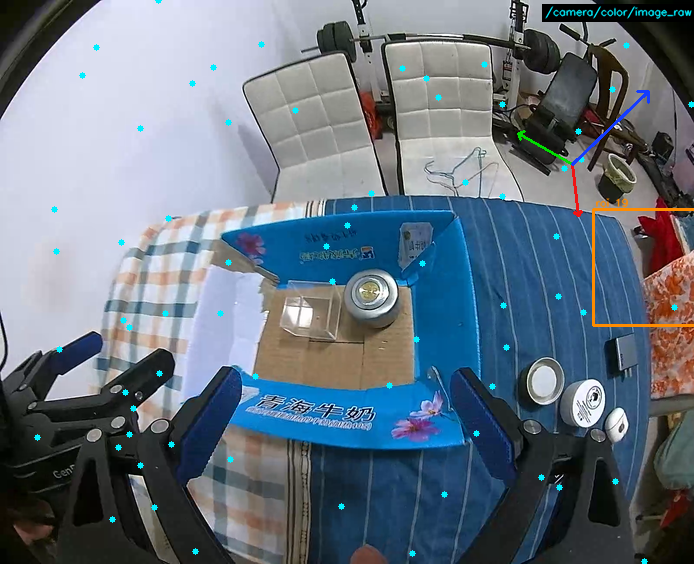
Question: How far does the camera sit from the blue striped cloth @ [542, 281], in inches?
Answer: 12.8 inches from the camera.

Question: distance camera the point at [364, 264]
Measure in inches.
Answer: Somewhere near 14.4 inches.

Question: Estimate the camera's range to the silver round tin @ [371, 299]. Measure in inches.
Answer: It's 12.6 inches away.

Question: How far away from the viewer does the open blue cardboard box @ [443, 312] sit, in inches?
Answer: Looks like 11.4 inches.

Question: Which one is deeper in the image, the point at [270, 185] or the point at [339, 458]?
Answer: The point at [270, 185].

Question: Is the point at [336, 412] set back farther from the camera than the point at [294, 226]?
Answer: Nope.

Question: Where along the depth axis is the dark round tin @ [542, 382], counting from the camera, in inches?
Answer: I'd estimate 10.5 inches.

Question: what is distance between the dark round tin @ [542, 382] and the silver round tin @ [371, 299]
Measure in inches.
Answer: Estimated: 10.3 inches.

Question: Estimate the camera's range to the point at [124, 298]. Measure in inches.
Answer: About 19.0 inches from the camera.

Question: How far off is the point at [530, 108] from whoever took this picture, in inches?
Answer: Roughly 41.4 inches.

